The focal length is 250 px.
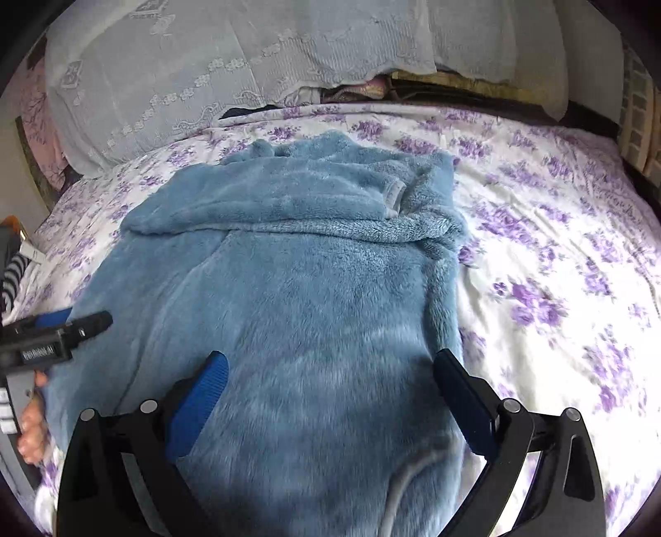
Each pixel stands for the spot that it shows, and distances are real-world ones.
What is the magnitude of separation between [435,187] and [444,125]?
0.765ft

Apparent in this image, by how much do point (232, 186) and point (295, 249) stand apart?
0.363ft

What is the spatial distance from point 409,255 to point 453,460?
122 millimetres

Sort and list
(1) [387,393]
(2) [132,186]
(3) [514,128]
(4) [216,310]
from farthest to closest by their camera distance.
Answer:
(2) [132,186]
(3) [514,128]
(4) [216,310]
(1) [387,393]

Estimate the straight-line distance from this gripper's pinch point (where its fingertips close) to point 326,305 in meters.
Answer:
0.026

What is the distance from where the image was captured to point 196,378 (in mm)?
84

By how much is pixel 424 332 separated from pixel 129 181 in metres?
0.630

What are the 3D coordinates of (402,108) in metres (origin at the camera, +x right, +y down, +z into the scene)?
(0.115, -0.284, 0.338)

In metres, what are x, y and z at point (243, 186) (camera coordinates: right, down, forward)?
(-0.082, -0.088, 0.215)

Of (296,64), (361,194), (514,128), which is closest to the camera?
(361,194)

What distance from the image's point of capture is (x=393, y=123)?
0.342m

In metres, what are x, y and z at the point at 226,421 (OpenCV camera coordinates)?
(-0.048, 0.063, 0.096)

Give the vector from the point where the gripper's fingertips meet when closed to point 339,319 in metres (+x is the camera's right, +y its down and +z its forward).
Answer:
(0.003, -0.017, 0.004)

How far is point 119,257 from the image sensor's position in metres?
0.207

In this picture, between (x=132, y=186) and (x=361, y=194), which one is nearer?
(x=361, y=194)

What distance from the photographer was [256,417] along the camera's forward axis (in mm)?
98

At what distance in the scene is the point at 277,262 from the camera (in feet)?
0.542

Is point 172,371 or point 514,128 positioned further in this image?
point 514,128

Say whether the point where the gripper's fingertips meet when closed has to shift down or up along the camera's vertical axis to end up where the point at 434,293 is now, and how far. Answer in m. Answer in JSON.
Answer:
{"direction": "up", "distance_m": 0.030}

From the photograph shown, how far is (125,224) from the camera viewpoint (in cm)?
22.9

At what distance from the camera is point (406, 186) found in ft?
0.670

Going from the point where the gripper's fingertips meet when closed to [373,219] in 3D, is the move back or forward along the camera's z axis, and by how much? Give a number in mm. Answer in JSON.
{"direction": "forward", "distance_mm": 42}

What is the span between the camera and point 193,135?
21.13 inches

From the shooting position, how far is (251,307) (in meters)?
0.140

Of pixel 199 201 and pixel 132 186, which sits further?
pixel 132 186

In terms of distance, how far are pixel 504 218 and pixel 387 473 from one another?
9.00 inches

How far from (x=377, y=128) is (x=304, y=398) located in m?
0.368
